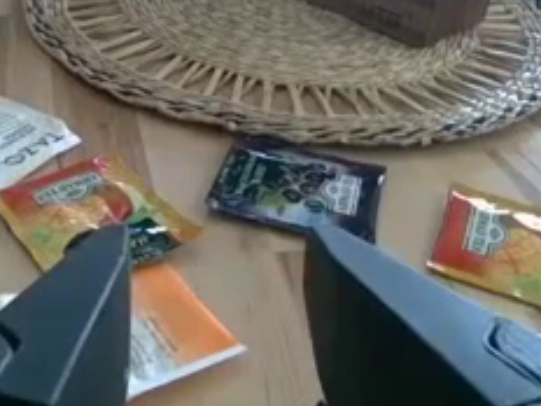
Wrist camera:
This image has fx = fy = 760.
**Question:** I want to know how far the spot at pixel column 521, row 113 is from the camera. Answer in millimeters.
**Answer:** 439 mm.

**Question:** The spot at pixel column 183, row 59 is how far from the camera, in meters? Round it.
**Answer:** 0.45 m.

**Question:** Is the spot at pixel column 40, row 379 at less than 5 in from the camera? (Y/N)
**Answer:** Y.

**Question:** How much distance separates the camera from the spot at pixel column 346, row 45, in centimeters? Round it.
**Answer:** 49 cm.

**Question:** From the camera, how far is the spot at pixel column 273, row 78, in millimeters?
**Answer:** 439 mm.

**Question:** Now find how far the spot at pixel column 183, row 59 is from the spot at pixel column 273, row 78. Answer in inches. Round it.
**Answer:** 2 in.

